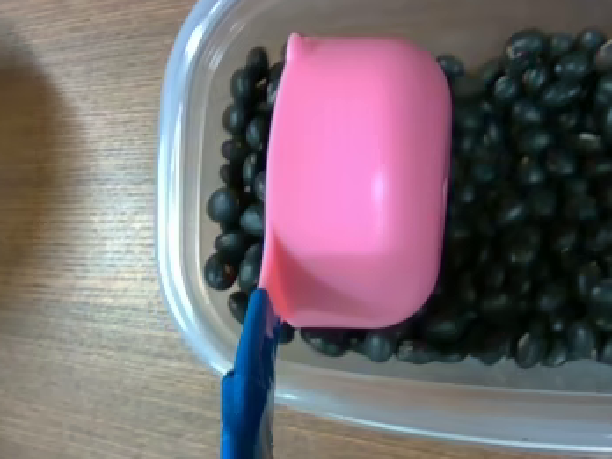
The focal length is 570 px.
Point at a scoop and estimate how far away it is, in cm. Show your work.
Position in the image: (357, 159)
Opposite edges: (265, 177), (444, 188)
Size in pixels = sqrt((444 - 265)**2 + (188 - 177)**2) = 179 px
Real size ~ 4.1 cm
Depth = focal length * real size / size in pixels = 570 * 4.1 / 179 = 13.1 cm
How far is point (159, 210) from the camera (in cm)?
14.9
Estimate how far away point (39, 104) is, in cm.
26.0
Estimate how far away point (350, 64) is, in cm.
12.7
